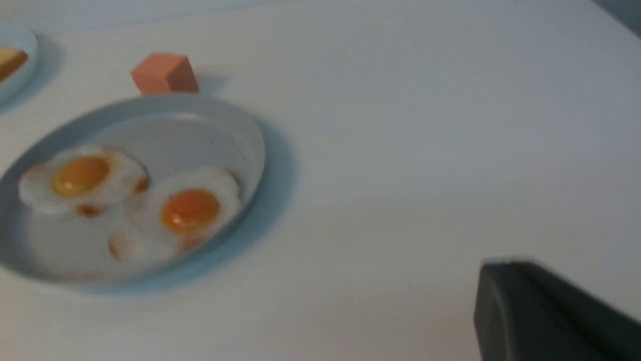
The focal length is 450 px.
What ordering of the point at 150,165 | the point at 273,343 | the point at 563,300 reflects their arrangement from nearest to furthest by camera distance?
the point at 563,300
the point at 273,343
the point at 150,165

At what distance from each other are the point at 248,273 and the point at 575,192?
0.234 metres

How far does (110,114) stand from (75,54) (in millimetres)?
181

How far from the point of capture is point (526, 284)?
103 millimetres

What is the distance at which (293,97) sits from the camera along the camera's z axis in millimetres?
434

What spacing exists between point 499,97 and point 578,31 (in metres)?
0.141

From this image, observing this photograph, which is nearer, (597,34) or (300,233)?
(300,233)

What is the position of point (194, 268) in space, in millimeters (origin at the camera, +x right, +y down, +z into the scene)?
(-85, 56, 305)

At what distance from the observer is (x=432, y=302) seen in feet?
0.900

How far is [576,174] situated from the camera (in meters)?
0.334

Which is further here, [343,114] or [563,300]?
[343,114]

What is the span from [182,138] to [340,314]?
0.217 metres

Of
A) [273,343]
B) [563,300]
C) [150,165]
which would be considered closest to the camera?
[563,300]

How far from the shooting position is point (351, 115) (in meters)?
0.407

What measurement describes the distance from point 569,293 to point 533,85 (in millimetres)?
359

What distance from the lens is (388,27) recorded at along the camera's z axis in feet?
1.652

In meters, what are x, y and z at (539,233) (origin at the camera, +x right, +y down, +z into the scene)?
(0.144, 0.033, 0.301)

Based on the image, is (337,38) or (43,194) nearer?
(43,194)

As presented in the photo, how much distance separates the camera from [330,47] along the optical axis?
48.8 cm

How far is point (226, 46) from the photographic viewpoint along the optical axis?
20.00 inches

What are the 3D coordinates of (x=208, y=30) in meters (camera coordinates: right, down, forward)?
(-0.133, -0.180, 0.535)

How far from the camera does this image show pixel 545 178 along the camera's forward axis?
33.5cm

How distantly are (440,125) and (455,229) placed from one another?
0.112 m
